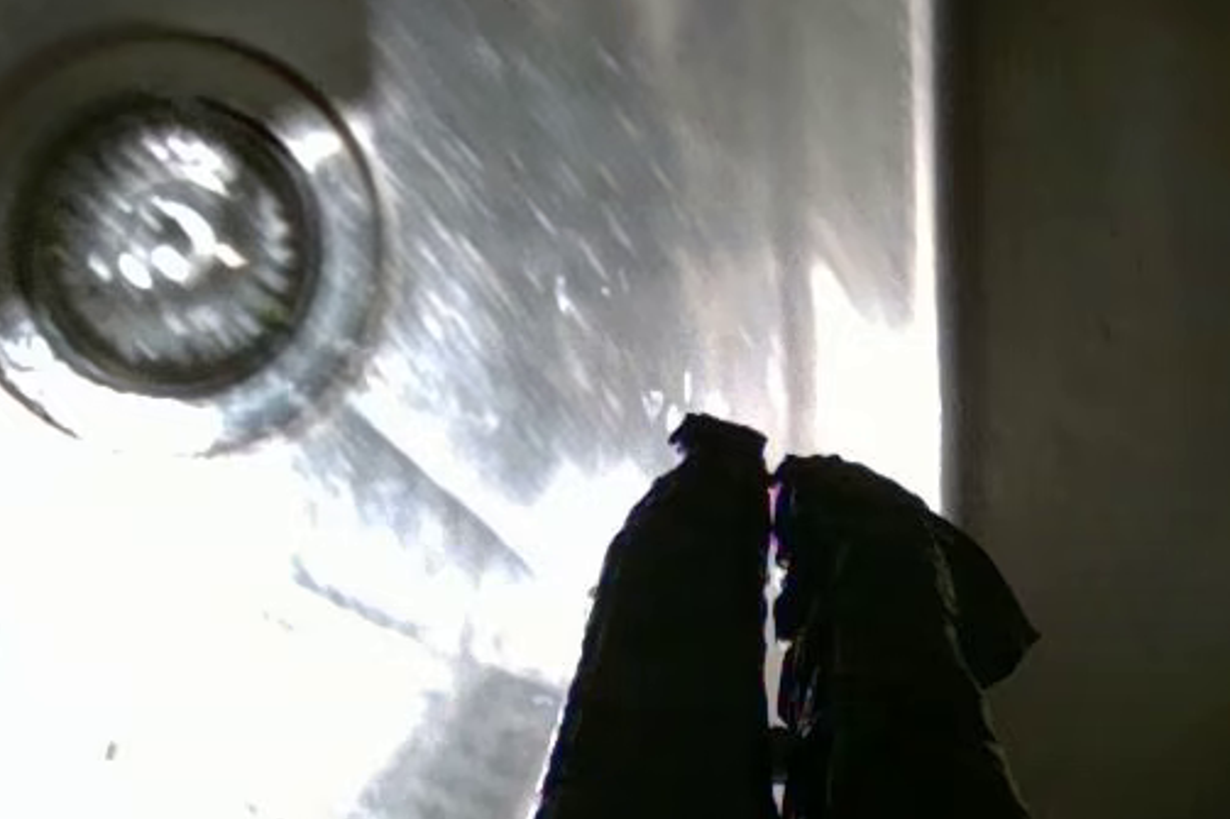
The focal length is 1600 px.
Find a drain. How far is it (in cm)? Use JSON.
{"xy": [162, 196], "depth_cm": 42.8}
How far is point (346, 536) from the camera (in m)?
0.474
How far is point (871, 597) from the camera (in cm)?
11.1
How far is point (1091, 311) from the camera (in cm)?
43.1
